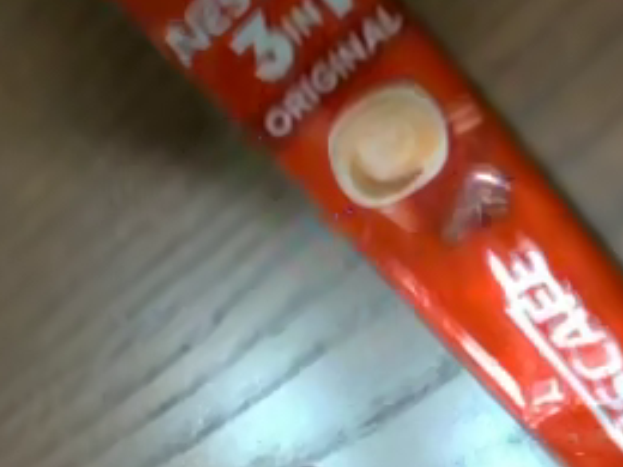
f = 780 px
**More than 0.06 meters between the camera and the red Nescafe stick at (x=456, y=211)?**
yep

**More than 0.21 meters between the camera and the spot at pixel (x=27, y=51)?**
nope

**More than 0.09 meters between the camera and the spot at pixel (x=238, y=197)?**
yep

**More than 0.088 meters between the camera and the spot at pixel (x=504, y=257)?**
yep

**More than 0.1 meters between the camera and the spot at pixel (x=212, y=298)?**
yep

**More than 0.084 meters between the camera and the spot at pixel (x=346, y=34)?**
yep

